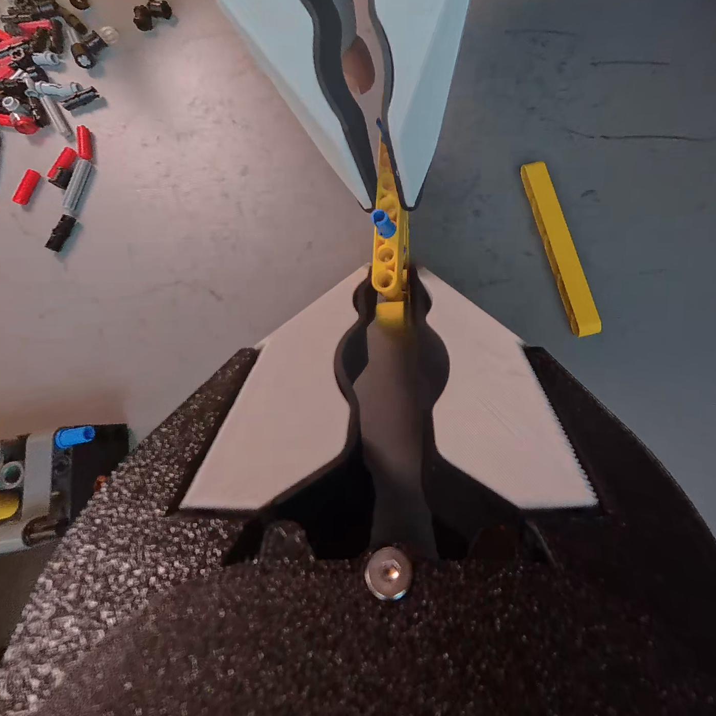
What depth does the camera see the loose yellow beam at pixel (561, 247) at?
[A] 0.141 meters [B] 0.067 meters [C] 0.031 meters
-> [A] 0.141 meters
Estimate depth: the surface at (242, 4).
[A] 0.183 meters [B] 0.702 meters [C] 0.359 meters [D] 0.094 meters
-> [D] 0.094 meters
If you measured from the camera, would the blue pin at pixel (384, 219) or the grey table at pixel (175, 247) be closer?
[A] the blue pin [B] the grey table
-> [A] the blue pin
